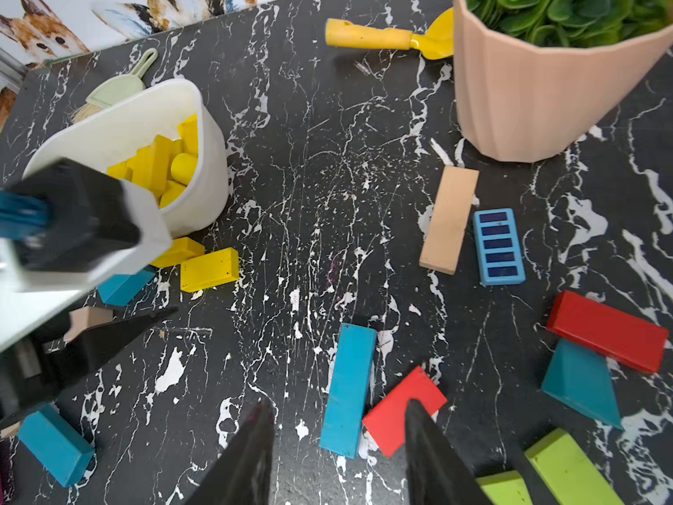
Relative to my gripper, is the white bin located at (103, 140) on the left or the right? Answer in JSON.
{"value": "left"}
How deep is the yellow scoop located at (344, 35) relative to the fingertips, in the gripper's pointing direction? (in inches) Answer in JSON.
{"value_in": 13.3}
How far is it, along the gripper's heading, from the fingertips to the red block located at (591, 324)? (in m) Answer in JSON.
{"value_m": 0.099}
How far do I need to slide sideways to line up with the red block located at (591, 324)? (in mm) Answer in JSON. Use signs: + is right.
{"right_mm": 175}
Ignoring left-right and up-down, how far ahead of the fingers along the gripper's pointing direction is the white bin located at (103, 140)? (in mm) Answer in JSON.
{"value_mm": 317}
